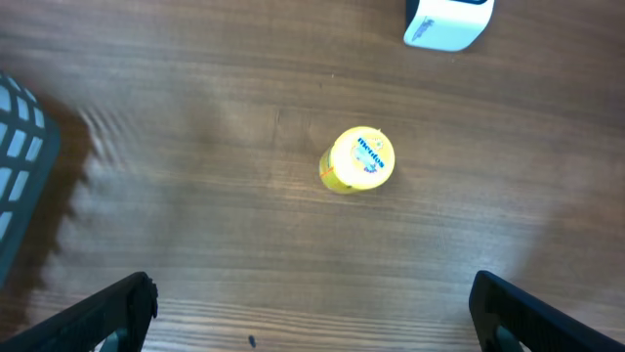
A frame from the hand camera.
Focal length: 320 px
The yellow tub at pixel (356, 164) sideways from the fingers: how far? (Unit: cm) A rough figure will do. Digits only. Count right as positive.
+4
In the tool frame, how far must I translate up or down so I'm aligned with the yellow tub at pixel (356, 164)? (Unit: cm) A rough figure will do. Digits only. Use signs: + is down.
+4
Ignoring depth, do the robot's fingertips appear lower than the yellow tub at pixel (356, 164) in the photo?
yes
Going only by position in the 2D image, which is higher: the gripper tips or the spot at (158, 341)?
the gripper tips
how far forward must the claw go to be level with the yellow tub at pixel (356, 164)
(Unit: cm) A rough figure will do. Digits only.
18
